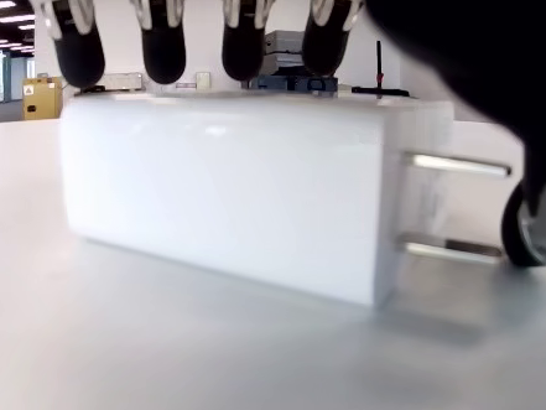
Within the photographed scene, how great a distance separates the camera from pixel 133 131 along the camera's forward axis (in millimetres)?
112

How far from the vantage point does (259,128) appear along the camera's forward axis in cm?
9.7

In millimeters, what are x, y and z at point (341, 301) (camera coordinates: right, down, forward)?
(13, 18, 95)

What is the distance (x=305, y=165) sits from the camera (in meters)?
0.093

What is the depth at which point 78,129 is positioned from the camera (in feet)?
0.396

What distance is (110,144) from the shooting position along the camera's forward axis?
0.380 ft

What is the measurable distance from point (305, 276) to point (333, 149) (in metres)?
0.025

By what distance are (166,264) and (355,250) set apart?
4.3cm

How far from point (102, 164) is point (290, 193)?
0.164 feet

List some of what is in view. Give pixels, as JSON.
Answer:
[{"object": "white charger", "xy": [225, 206]}]

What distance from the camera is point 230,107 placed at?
9.9 centimetres

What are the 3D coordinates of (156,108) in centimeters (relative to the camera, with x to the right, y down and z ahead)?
(-2.5, -2.1, 10.8)

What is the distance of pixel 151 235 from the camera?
115 millimetres

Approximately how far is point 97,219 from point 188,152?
35 mm

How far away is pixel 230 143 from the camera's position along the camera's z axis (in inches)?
3.94
